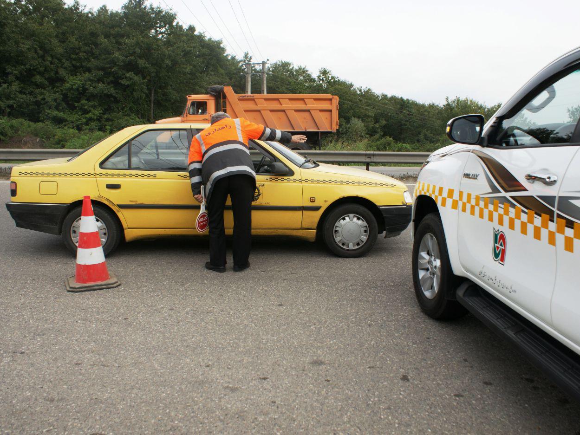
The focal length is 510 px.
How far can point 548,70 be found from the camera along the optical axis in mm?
2711

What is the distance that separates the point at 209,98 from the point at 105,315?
54.6 ft

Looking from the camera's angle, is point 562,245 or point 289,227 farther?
point 289,227

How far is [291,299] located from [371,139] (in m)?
41.0

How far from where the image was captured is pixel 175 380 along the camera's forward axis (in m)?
2.89

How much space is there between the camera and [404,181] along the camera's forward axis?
40.2 feet

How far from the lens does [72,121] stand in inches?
1398

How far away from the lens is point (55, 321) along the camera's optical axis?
3732 millimetres

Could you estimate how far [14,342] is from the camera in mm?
3363

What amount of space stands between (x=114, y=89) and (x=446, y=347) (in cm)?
4054

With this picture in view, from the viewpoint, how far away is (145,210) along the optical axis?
5.45m

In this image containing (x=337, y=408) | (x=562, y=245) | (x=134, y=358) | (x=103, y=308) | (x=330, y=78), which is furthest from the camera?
(x=330, y=78)

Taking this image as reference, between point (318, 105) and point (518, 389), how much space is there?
1872 centimetres

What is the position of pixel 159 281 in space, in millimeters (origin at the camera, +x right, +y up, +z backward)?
(-1216, -590, -4748)

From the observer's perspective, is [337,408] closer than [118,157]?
Yes

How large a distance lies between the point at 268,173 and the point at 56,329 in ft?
8.92

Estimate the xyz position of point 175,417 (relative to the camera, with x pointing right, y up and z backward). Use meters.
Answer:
(-0.57, -0.99, -2.53)

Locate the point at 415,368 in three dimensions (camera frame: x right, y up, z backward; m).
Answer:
(0.75, -0.91, -3.07)

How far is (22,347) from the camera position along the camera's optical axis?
3298 mm

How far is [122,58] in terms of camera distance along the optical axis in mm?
39669

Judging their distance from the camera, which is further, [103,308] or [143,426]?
[103,308]

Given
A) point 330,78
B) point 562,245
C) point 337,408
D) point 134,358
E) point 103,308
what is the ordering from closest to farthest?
point 562,245
point 337,408
point 134,358
point 103,308
point 330,78

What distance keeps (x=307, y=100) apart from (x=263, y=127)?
623 inches
